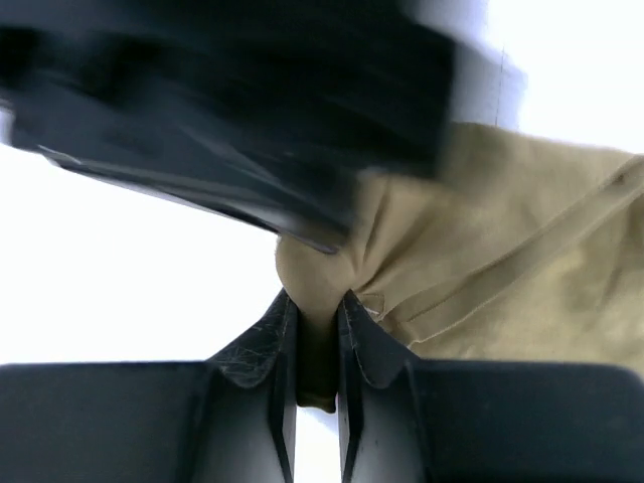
Operator: the depth at pixel (207,308)?
Robot: 166 millimeters
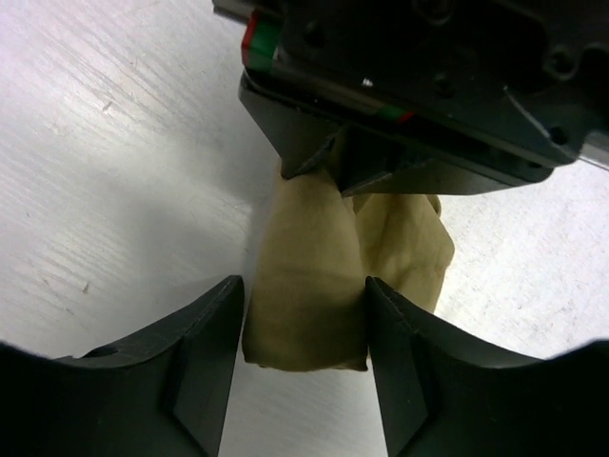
Operator: the depth at pixel (314,353)?
Robot: 126 millimeters
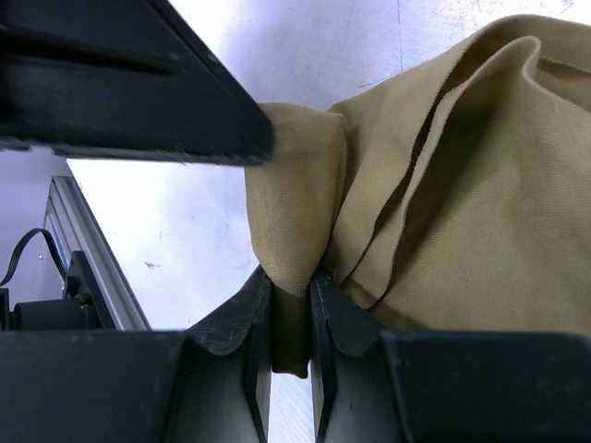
Operator: the depth at pixel (262,159)?
Robot: 114 millimeters
